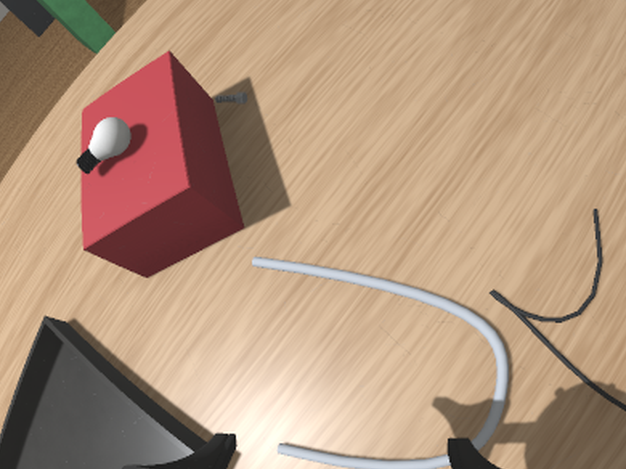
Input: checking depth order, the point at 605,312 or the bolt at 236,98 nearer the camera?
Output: The point at 605,312, it seems.
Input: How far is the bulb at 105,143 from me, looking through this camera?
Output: Looks like 277 mm.
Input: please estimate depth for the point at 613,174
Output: Close to 244 mm.
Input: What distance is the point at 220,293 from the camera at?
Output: 314 mm or so.
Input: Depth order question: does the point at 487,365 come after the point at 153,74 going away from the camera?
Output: no
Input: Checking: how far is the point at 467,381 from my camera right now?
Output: It's 238 mm away.
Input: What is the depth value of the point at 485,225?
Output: Its depth is about 265 mm.
